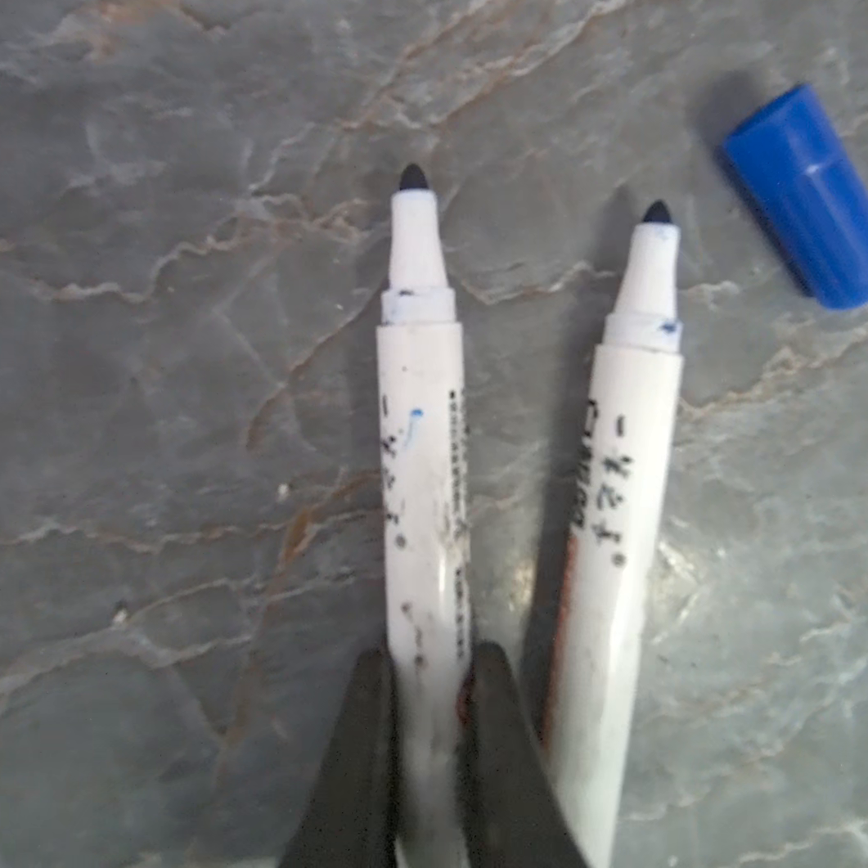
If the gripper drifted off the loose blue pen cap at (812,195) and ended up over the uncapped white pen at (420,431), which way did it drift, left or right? left
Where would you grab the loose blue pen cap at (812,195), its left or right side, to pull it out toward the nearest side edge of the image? right
